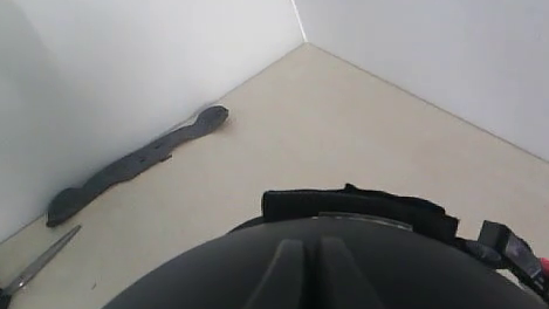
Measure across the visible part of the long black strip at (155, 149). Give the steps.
True size ≈ 28.7 cm
Edge pixels: (47, 216), (226, 107)
Size in the image = sqrt((226 - 47)^2 + (216 - 107)^2) = 210 px
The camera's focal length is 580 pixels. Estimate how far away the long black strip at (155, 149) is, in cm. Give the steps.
Distance from the camera = focal length * true size / size in the image = 580 * 28.7 / 210 = 79.3 cm
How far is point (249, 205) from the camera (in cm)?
72.8
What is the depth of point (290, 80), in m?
0.927
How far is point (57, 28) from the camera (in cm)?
73.2
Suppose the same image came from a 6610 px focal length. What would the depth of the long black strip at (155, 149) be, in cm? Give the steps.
Distance from the camera = focal length * true size / size in the image = 6610 * 28.7 / 210 = 903.4 cm
